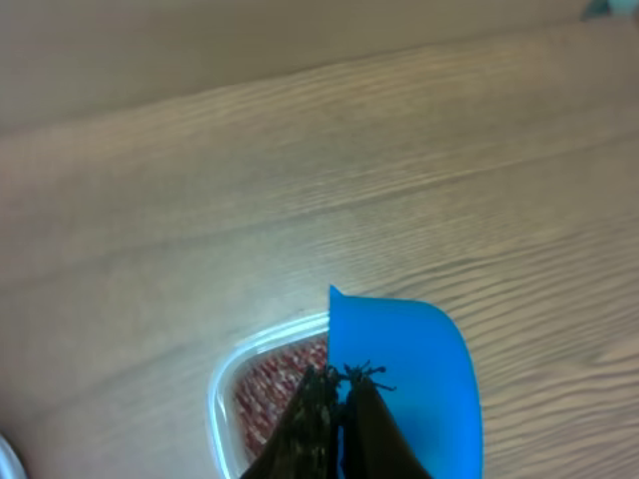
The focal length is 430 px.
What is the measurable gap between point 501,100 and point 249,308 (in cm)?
35.7

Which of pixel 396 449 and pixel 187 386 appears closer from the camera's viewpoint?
pixel 396 449

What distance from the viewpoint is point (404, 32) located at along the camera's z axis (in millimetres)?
474

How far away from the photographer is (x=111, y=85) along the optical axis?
0.438m

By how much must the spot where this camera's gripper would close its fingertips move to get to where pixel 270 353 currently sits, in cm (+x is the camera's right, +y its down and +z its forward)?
(-4.2, 5.2, 23.5)

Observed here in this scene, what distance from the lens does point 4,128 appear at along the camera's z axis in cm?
44.8

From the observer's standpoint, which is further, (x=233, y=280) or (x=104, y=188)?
(x=104, y=188)

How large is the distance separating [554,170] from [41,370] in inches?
20.53

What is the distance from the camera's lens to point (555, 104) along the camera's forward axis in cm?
47.7

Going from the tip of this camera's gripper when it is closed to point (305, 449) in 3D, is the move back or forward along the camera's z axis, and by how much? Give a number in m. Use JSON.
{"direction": "back", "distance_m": 0.033}

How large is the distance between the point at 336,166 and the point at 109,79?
235mm

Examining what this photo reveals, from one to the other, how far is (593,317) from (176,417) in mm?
386

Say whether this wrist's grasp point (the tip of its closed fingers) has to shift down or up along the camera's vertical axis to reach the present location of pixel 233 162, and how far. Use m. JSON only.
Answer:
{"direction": "up", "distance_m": 0.111}

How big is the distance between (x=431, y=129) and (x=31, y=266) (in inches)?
16.15

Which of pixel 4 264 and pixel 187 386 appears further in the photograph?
pixel 4 264

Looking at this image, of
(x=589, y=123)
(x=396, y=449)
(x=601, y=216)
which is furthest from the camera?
(x=589, y=123)

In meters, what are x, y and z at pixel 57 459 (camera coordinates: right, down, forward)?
(-0.204, 0.172, 0.350)

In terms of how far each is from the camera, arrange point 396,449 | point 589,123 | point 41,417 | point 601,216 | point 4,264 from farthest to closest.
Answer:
point 589,123 > point 601,216 > point 4,264 > point 41,417 > point 396,449

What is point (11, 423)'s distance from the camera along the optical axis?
358 mm

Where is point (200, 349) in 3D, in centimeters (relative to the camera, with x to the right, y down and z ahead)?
(-10.2, 9.5, 38.0)

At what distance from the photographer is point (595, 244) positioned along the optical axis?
419 millimetres

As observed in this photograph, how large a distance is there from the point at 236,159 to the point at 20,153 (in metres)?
0.209

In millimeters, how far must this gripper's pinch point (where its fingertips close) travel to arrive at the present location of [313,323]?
226

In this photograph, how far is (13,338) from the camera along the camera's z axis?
38.0 cm

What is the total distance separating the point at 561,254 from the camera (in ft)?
1.361

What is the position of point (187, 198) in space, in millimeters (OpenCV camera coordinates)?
(-127, -39, 426)

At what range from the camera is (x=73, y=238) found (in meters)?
0.410
